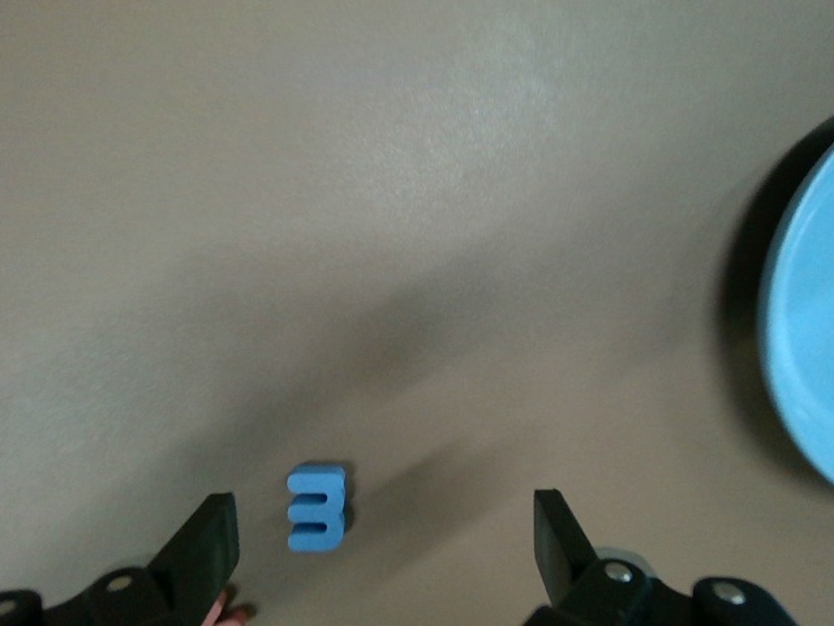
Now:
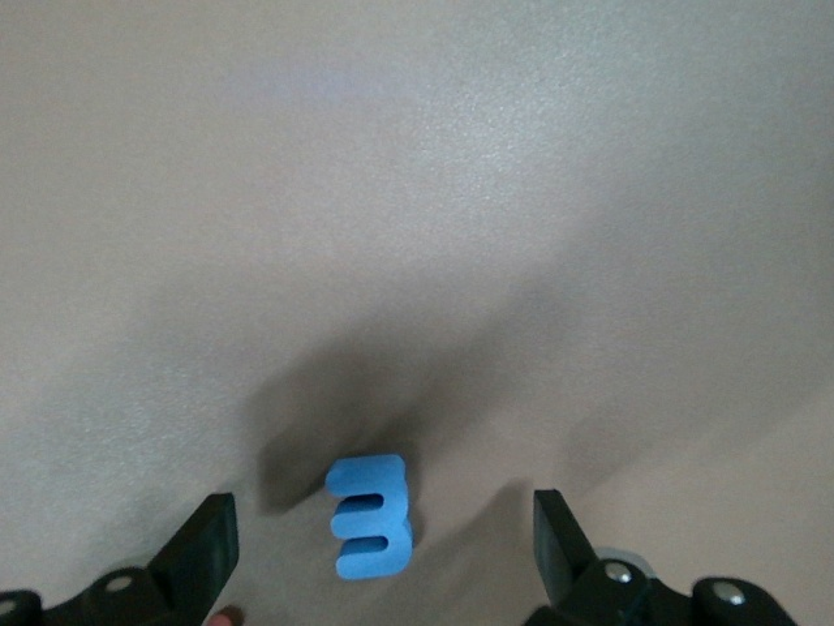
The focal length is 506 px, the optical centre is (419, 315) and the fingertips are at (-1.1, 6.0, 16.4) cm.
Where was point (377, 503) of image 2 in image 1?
[322, 500]
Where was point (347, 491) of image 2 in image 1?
[301, 489]
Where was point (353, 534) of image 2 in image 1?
[302, 520]
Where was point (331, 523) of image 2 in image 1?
[288, 511]
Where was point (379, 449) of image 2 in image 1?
[328, 462]
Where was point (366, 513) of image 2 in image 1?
[313, 506]
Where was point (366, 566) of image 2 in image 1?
[309, 543]
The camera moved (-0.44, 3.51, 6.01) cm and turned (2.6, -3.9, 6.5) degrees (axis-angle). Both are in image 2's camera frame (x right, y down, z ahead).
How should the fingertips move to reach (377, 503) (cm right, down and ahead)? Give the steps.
Match in image 1: (322, 500)
Lens distortion: small
Corrected for the turn = (322, 500) rotated by (-2.6, 3.9, -6.5) degrees = (379, 533)
Disparity in y = 533 − 503 = 30 px
Pixels from centre = 533 − 315 = 218 px
Depth = (focal length × move down − pixels from centre × move ahead) / disparity = (506 × 3.51 − 218 × 6.01) / 30 = (1776.06 − 1310.18) / 30 = 465.88 / 30 = 15.5 cm
Right of the camera = (x − centre x) × depth / focal length = (377 − 419) × 15.5 / 506 = -1.3 cm
Down from the camera = (y − centre y) × depth / focal length = (503 − 315) × 15.5 / 506 = 5.8 cm
Offset = (right, down, depth) − fingertips = (-1.3, 5.8, 15.5) − (-1.1, 6.0, 16.4) = (-0.2, -0.2, -0.9) cm
If I closed now, would that point be between the fingertips? yes
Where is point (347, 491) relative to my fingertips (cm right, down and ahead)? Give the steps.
Match in image 1: (301, 489)
Lens distortion: small, but the parallax is too slight for a reliable depth
Depth by eye ≈ 15.2 cm
Right of the camera = (x − centre x) × depth / focal length = (347 − 419) × 15.2 / 506 = -2.2 cm
Down from the camera = (y − centre y) × depth / focal length = (491 − 315) × 15.2 / 506 = 5.3 cm
Offset = (right, down, depth) − fingertips = (-2.2, 5.3, 15.2) − (-1.1, 6.0, 16.4) = (-1.1, -0.7, -1.2) cm
If I closed now, would that point be between the fingertips? yes
